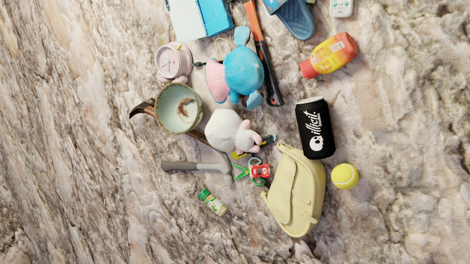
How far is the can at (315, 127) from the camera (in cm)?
84.1
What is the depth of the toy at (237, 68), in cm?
89.5
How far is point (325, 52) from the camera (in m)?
0.771
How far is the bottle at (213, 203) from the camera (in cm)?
113.3
